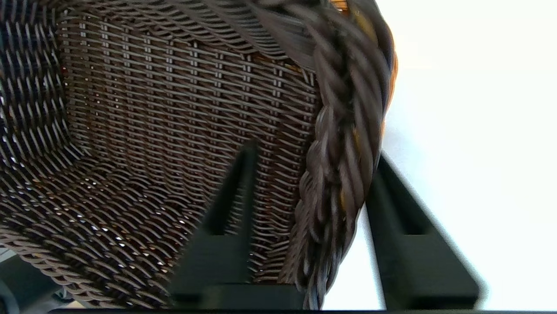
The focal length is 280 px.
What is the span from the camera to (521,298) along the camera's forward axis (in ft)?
0.729

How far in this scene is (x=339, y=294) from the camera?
29.6 centimetres
